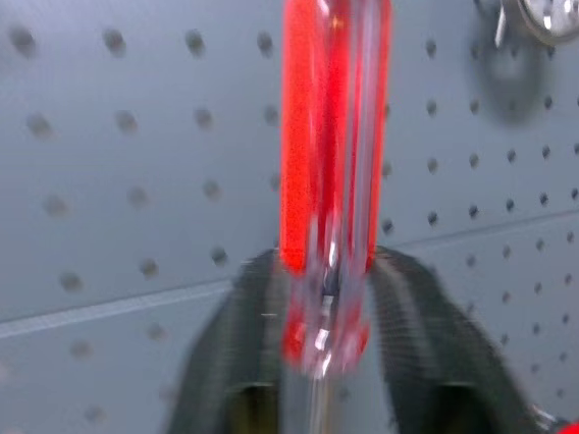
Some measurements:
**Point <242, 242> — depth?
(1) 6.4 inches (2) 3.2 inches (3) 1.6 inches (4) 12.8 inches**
(1) 6.4 inches

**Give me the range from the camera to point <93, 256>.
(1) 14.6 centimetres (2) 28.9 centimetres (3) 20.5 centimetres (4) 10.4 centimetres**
(1) 14.6 centimetres

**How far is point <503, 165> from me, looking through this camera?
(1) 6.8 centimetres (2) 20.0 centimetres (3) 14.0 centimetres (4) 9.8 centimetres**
(2) 20.0 centimetres

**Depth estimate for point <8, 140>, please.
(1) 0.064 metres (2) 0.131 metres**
(2) 0.131 metres

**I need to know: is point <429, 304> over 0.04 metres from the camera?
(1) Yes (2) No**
(1) Yes

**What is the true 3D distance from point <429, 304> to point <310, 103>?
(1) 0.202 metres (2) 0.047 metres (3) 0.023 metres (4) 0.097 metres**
(2) 0.047 metres

